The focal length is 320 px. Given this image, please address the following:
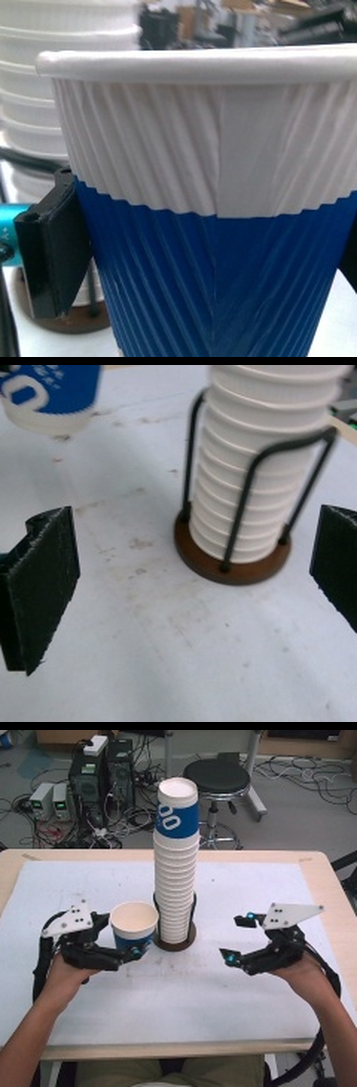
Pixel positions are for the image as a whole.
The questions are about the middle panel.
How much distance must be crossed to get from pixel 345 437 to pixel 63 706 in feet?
1.520

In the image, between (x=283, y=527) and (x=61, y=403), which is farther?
(x=283, y=527)

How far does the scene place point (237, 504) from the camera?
0.224m

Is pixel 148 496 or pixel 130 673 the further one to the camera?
pixel 148 496

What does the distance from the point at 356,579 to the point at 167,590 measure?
0.609ft

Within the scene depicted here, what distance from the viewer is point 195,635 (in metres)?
0.239

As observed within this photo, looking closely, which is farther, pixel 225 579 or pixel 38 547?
pixel 225 579

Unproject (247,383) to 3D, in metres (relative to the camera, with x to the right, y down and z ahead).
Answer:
(0.036, -0.084, 0.170)

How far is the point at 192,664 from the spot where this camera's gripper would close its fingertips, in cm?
13.6

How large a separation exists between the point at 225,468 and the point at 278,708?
0.521 ft

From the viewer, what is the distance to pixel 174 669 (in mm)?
221

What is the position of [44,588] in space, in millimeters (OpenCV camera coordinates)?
(-35, 12, 82)

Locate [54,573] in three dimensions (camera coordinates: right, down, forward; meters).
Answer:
(-0.035, 0.008, 0.089)

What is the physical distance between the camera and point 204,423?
21.7 centimetres

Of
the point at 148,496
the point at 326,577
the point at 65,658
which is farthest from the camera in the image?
the point at 148,496

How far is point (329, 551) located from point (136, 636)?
6.62 inches

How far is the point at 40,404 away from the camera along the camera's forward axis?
197mm

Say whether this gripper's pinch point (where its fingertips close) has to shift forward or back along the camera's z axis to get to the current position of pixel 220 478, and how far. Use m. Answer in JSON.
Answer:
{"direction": "forward", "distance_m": 0.106}

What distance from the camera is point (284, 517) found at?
252 mm

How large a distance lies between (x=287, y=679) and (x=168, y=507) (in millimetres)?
188

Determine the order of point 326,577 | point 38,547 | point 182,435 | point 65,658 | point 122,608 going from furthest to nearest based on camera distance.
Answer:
1. point 182,435
2. point 122,608
3. point 65,658
4. point 326,577
5. point 38,547

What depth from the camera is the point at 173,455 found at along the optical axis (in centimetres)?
39.1

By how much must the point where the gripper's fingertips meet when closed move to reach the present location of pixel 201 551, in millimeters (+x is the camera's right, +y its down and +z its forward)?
(14, 1, 164)

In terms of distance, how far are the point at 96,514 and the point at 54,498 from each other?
0.051 metres

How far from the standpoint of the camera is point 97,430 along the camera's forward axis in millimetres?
417

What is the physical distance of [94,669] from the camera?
0.713ft

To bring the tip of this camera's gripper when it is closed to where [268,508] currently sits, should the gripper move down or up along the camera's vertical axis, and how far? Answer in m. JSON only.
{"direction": "up", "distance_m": 0.031}
